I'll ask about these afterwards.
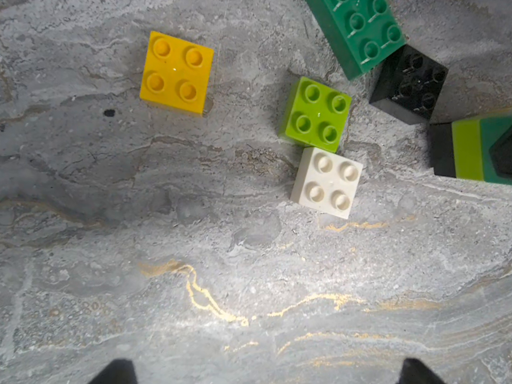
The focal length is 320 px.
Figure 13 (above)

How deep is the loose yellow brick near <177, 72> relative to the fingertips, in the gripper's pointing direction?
4.3 inches
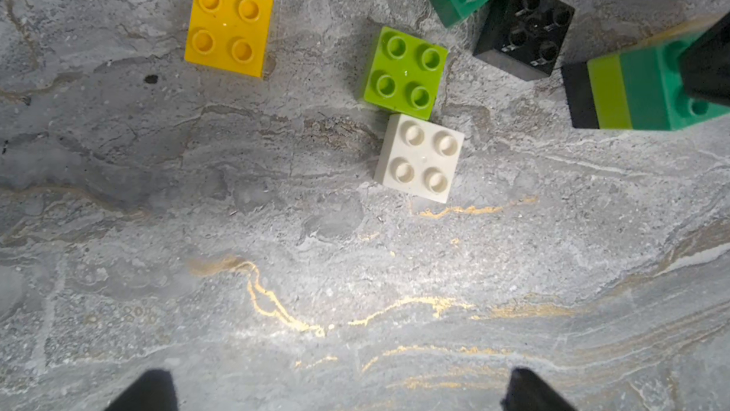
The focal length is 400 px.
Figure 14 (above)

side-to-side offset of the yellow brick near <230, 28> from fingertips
1.8 inches left
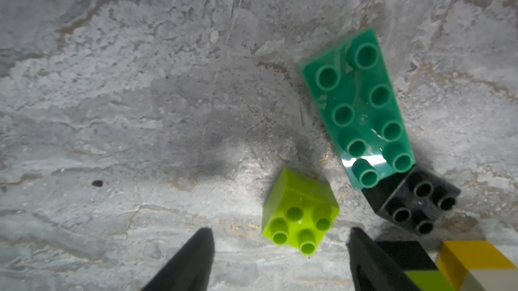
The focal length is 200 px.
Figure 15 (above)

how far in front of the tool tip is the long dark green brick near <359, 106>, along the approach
0.7 inches
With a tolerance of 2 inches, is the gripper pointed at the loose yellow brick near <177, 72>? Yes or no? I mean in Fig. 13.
no
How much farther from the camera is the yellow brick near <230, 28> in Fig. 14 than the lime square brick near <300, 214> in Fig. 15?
2.6 inches
